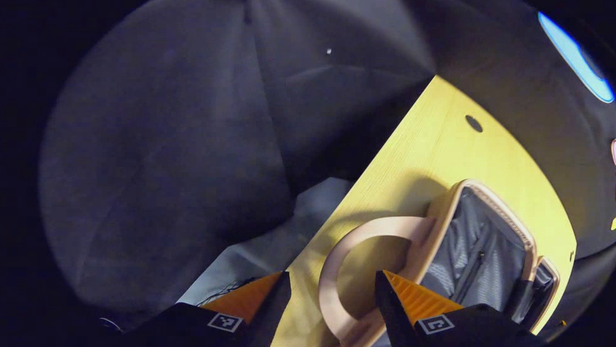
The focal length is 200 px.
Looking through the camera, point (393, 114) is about 54.7cm away.
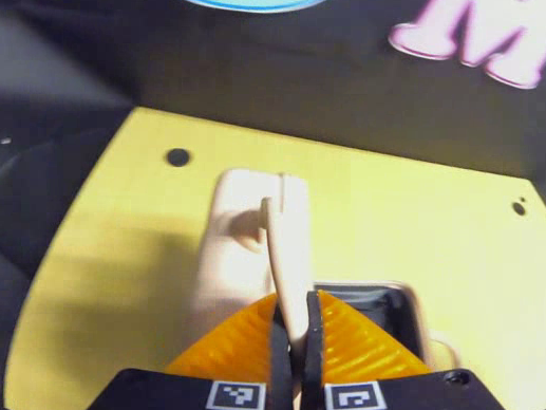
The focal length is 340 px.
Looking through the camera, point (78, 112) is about 63.2cm away.
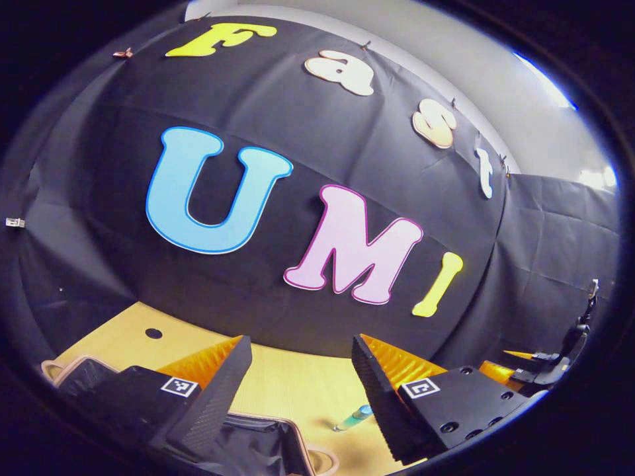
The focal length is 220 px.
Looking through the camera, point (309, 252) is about 53.5cm away.
